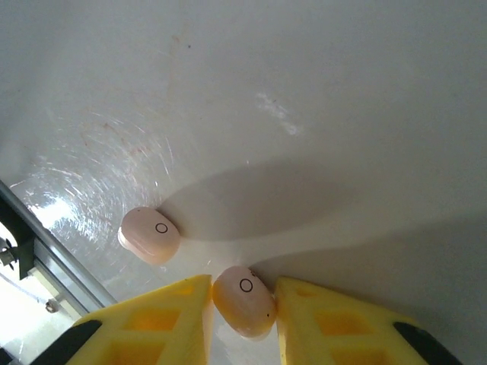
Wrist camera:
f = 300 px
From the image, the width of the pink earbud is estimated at 1.5 cm.
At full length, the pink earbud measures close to 2.2 cm.
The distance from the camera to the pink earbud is 8.4 cm.
